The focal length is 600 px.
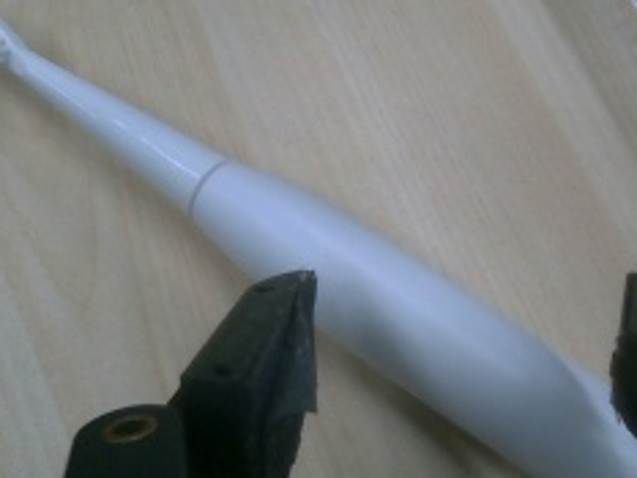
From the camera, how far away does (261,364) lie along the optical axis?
0.231 feet

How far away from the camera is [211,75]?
0.164m

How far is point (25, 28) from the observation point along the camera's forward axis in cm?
16.9

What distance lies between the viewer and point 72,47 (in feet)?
0.549

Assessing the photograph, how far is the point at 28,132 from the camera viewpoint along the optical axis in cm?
15.9

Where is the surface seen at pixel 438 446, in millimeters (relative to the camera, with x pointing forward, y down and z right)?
(130, 47, 27)

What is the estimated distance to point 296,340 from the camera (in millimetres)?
85

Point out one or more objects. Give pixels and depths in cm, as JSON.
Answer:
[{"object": "toothbrush", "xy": [381, 301], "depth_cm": 12.2}]

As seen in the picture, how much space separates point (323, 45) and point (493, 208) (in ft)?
0.213

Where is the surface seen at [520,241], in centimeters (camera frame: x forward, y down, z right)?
(14.7, 0.1, 5.2)

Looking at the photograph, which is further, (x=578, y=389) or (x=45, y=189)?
(x=45, y=189)

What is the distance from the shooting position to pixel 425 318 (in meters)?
0.120

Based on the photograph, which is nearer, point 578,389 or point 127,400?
point 578,389

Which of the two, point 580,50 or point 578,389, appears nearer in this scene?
point 578,389

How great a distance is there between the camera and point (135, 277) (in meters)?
0.145

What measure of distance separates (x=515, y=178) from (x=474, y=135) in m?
0.016

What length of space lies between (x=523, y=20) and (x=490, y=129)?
0.039 meters

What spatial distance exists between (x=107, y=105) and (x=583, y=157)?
4.71 inches
